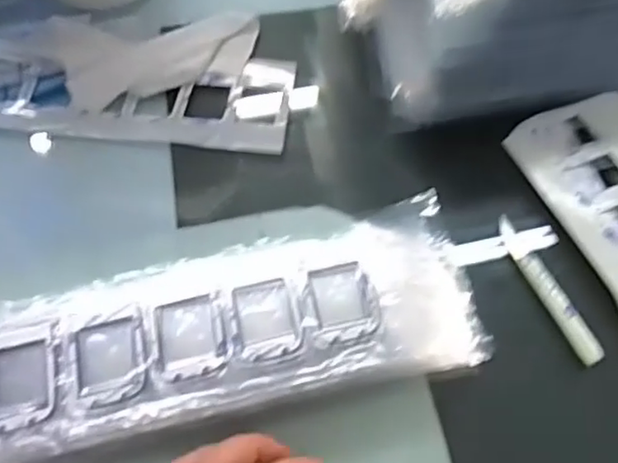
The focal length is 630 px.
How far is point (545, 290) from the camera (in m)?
0.387
